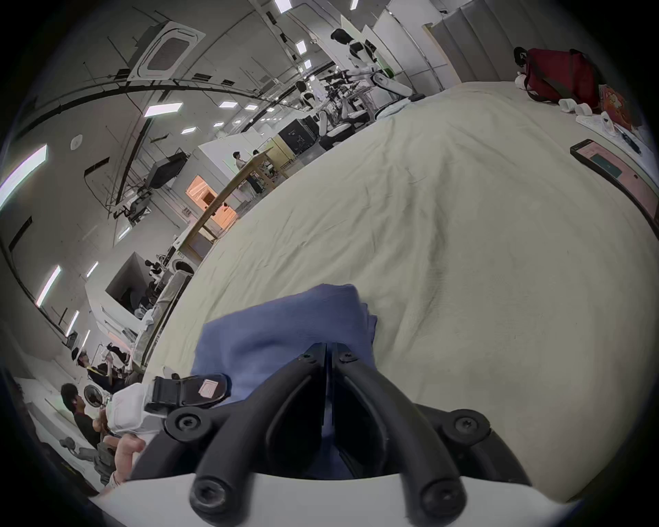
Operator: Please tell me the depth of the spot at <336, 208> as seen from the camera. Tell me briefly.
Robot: Estimated at 12.4 inches.
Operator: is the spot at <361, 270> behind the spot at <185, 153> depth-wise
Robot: no
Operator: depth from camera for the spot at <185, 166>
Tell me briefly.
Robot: The spot at <185, 166> sits about 215.5 inches away.
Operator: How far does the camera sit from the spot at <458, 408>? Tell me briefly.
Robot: It's about 2.4 inches away.
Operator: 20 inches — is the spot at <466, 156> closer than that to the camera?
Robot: yes
